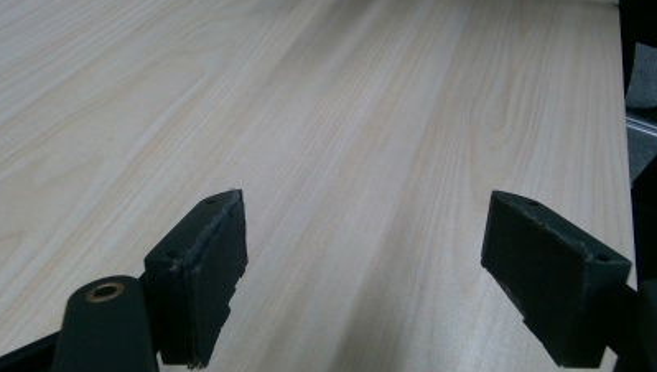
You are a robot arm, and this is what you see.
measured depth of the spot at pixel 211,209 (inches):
3.3
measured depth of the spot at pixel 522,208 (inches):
3.3
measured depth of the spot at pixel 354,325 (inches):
5.2
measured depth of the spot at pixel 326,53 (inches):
8.6
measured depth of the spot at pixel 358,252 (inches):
5.8
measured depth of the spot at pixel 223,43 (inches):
8.6
